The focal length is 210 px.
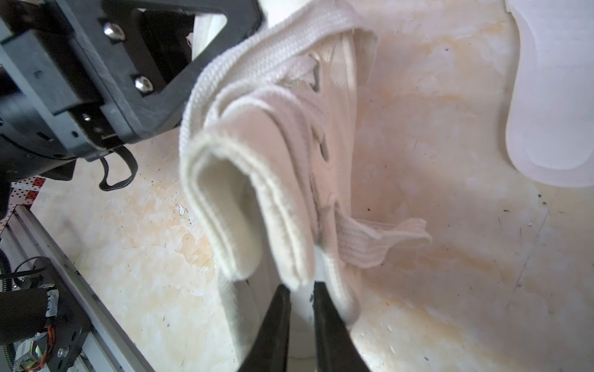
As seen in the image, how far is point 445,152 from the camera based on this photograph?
18.3 centimetres

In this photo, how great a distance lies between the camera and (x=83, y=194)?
37.7 cm

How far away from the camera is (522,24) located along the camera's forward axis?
182mm

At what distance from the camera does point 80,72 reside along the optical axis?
9.3cm

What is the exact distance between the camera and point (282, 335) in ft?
0.222

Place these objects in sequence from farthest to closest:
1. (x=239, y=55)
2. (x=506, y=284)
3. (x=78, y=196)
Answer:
(x=78, y=196)
(x=506, y=284)
(x=239, y=55)

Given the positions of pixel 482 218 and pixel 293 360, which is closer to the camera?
pixel 293 360

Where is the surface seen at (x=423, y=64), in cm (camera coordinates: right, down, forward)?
(12.5, -11.0, 20.9)

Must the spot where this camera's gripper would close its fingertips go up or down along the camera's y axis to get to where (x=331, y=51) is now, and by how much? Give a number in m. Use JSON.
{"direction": "up", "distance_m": 0.105}

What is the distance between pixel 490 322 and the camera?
0.145 m

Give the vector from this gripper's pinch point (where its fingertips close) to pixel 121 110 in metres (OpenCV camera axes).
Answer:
(-0.085, -0.083, 0.004)

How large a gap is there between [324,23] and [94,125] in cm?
11.5

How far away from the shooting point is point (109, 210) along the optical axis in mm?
337

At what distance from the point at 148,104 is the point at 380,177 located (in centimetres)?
18.1

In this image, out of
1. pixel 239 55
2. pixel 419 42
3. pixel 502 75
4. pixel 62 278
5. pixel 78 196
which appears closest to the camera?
pixel 239 55

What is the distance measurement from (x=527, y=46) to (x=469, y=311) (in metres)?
0.210

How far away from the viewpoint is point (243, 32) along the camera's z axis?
3.87 inches

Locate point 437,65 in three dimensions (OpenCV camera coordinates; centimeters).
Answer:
(13.6, -10.7, 20.4)

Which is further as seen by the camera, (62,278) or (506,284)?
(62,278)

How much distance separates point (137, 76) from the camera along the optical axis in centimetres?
9.8

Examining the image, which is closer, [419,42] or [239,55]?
[239,55]

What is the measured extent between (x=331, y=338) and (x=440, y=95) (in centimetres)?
21.8

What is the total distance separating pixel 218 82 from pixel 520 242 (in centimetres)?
21.8

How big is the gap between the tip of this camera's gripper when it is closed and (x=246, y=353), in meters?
0.034

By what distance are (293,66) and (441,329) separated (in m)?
0.194

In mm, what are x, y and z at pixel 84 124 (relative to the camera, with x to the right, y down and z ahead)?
(-99, -25, 96)

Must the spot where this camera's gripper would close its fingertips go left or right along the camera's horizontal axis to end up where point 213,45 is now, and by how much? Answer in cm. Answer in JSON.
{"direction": "left", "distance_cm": 4.1}
